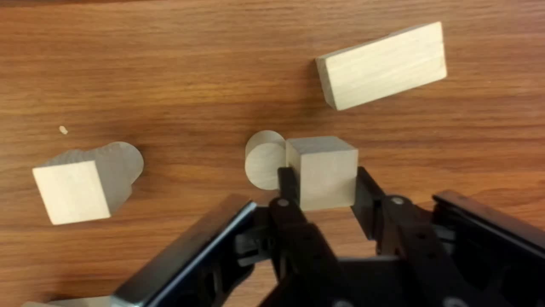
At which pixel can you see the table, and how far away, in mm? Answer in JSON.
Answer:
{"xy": [192, 85], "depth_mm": 189}

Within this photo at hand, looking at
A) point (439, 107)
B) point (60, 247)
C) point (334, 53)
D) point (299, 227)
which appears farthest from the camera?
point (60, 247)

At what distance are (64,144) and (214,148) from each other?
0.094 m

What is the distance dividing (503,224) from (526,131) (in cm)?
13.2

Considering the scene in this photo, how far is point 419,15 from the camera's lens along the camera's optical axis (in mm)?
181

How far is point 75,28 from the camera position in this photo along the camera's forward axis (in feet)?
0.581

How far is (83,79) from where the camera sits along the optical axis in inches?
7.32

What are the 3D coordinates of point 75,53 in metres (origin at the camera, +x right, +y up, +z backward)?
(-0.115, 0.058, -0.181)

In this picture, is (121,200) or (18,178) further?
(18,178)

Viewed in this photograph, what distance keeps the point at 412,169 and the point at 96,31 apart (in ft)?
0.699

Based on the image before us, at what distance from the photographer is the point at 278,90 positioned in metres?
0.191

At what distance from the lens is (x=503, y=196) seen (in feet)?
0.720

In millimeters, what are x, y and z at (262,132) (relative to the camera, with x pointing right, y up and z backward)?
(-7, 14, -195)

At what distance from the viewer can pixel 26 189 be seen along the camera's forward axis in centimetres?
20.6

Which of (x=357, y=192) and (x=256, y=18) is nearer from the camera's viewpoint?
(x=357, y=192)

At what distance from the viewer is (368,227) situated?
141mm

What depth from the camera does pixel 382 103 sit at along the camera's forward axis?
19.6 cm

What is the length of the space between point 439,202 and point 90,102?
0.196 m
